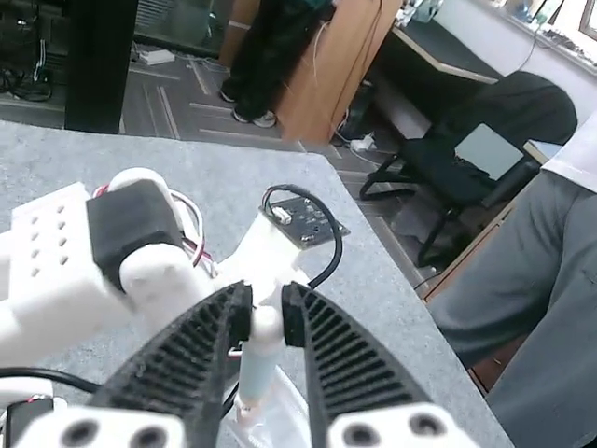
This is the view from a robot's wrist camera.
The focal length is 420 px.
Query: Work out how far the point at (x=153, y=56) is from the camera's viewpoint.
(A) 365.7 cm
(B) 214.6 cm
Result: (B)
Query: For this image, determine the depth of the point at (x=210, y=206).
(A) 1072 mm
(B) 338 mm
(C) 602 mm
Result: (C)
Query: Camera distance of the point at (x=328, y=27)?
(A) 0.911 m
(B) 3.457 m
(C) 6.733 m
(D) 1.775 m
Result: (D)
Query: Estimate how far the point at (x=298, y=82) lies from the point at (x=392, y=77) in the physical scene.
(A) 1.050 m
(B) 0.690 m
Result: (B)
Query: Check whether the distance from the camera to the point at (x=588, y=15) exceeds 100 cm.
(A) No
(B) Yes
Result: (B)
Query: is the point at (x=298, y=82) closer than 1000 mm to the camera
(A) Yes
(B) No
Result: (B)
